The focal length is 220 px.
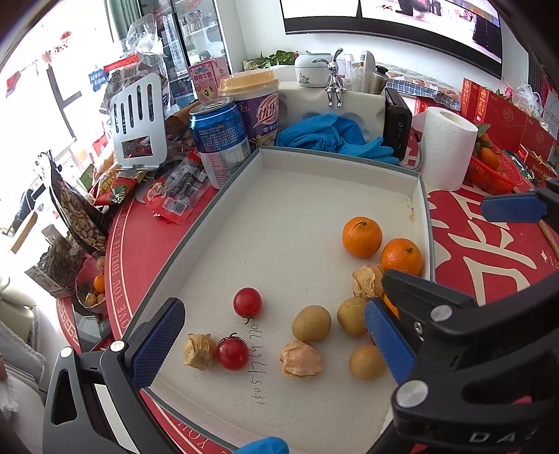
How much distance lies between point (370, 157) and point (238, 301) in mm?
232

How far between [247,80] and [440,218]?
279mm

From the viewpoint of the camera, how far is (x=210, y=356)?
0.419 feet

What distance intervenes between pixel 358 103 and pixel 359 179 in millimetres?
107

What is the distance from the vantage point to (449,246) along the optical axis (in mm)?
173

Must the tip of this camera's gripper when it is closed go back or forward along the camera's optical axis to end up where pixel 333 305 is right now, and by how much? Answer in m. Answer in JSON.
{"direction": "forward", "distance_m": 0.029}

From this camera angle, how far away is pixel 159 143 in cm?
22.8

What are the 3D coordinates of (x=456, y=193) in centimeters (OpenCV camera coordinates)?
(25.9, -6.4, 21.9)

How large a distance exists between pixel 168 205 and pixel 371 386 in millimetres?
288

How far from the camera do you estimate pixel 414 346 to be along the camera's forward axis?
0.055 meters

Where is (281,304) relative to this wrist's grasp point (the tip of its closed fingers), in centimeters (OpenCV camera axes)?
(0.6, 1.8, 3.6)

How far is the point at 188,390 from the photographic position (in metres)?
0.126

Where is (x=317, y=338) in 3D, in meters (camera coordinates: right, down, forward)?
(0.029, 0.067, 0.131)

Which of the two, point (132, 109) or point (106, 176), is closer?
point (132, 109)

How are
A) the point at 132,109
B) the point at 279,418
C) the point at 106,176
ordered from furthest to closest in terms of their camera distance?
the point at 106,176 > the point at 132,109 > the point at 279,418

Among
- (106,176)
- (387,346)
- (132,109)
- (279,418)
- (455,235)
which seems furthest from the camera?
(106,176)

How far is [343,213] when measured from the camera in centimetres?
21.8

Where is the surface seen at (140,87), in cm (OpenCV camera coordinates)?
(-17.9, -20.3, 19.3)

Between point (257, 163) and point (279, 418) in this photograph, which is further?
point (257, 163)

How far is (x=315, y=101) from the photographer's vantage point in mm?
248

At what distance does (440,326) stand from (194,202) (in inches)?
10.93

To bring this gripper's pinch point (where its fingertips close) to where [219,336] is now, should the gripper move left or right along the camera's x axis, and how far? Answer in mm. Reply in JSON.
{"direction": "left", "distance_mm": 43}

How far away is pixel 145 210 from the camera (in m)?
0.284

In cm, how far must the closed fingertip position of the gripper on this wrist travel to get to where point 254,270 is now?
6.2

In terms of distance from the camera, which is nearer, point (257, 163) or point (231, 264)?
point (231, 264)

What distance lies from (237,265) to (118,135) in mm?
305

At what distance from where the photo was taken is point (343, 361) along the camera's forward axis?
0.428 ft
